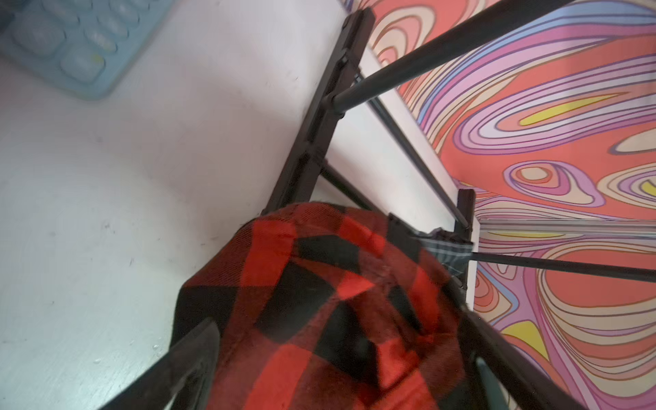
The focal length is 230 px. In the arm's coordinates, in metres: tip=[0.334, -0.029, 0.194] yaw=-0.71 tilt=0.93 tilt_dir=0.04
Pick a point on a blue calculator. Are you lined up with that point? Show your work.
Blue calculator: at (76, 41)
Going straight down, the gripper lands at: (201, 274)
Gap right in the picture ≈ -0.093 m
Gap up in the picture ≈ 0.163 m
Picture right, in the arm's axes = (cos(yaw), sin(yaw)) = (cos(-0.71), sin(-0.71)) = (0.758, -0.652)
Picture up, in the arm's axes = (-sin(yaw), cos(yaw)) = (0.652, 0.758)
Move = gap right · picture right + gap up · picture up = -0.093 · (0.758, -0.652) + 0.163 · (0.652, 0.758) = (0.036, 0.184) m
Goal = tip + move = (0.334, -0.029) + (0.036, 0.184) = (0.370, 0.155) m
Distance to move = √(0.036² + 0.184²) = 0.187 m
Lined up (within 0.02 m)? 0.187 ≥ 0.02, so no
